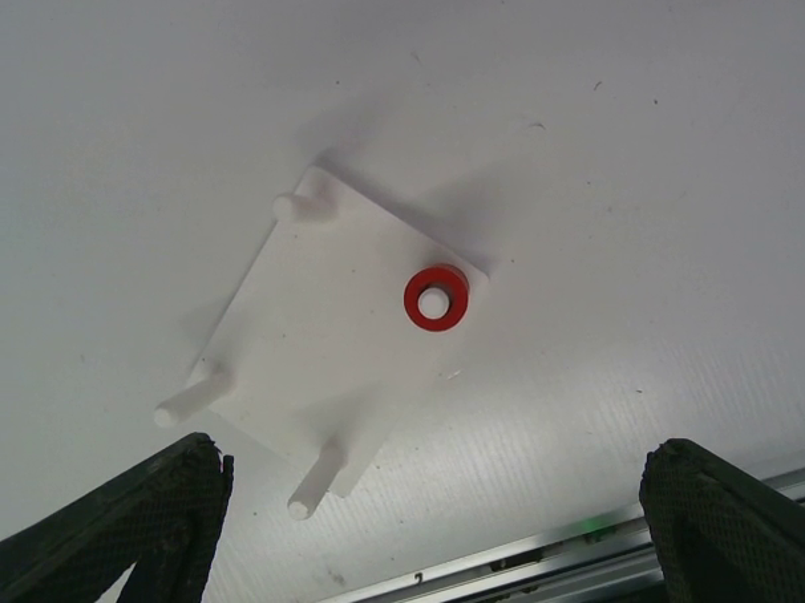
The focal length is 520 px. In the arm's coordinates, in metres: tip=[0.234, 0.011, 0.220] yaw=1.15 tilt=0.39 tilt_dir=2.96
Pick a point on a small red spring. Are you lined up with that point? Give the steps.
Small red spring: pixel (437, 299)
Where the gripper would land: (464, 315)
Gap right in the image ≈ -0.009 m
Gap up in the image ≈ 0.016 m
Image right, in the arm's axes = (cos(yaw), sin(yaw)) = (cos(1.15), sin(1.15)) = (0.408, 0.913)
Image up, in the arm's axes = (-sin(yaw), cos(yaw)) = (-0.913, 0.408)
Move = gap right × image right + gap up × image up = -0.009 × (0.408, 0.913) + 0.016 × (-0.913, 0.408) = (-0.018, -0.002) m
Goal = tip + move = (0.234, 0.011) + (-0.018, -0.002) = (0.216, 0.009) m
Length of the move = √((-0.018)² + (-0.002)²) = 0.018 m
Lined up (within 0.02 m)? 0.018 < 0.02, so yes
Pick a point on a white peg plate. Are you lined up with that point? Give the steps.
White peg plate: pixel (334, 339)
Where the gripper would land: (464, 315)
Gap right in the image ≈ -0.075 m
Gap up in the image ≈ -0.014 m
Image right, in the arm's axes = (cos(yaw), sin(yaw)) = (cos(1.15), sin(1.15)) = (0.408, 0.913)
Image up, in the arm's axes = (-sin(yaw), cos(yaw)) = (-0.913, 0.408)
Move = gap right × image right + gap up × image up = -0.075 × (0.408, 0.913) + (-0.014) × (-0.913, 0.408) = (-0.018, -0.074) m
Goal = tip + move = (0.234, 0.011) + (-0.018, -0.074) = (0.216, -0.063) m
Length of the move = √((-0.018)² + (-0.074)²) = 0.076 m
Lined up (within 0.02 m)? 0.076 ≥ 0.02, so no
